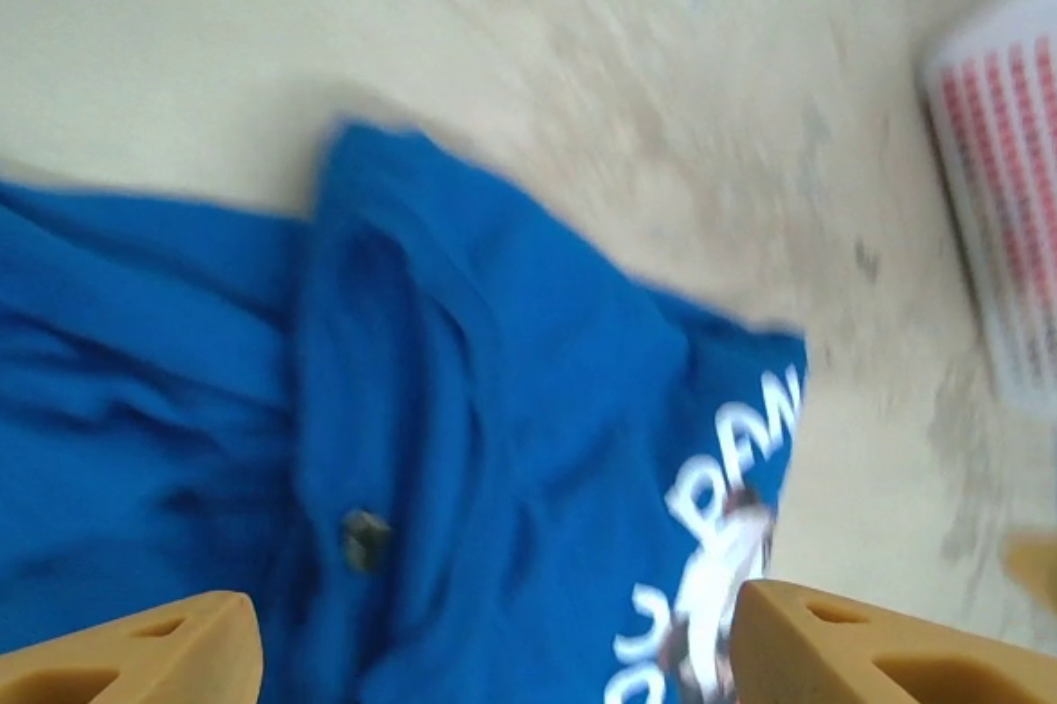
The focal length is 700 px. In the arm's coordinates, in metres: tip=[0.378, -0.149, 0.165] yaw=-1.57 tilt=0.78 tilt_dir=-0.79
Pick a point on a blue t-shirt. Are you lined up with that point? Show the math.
Blue t-shirt: at (168, 391)
Going straight down, the gripper lands at: (222, 498)
Gap right in the image ≈ -0.016 m
Gap up in the image ≈ 0.031 m
Image right, in the arm's axes = (cos(yaw), sin(yaw)) = (cos(-1.57), sin(-1.57)) = (0.001, -1.000)
Image up, in the arm's axes = (-sin(yaw), cos(yaw)) = (1.000, 0.001)
Move = gap right * image right + gap up * image up = -0.016 * (0.001, -1.000) + 0.031 * (1.000, 0.001) = (0.031, 0.016) m
Target = tip + move = (0.378, -0.149) + (0.031, 0.016) = (0.409, -0.133) m
Distance to move = sqrt(0.031^2 + 0.016^2) = 0.035 m
Lined up (within 0.02 m)? 0.035 >= 0.02, so no
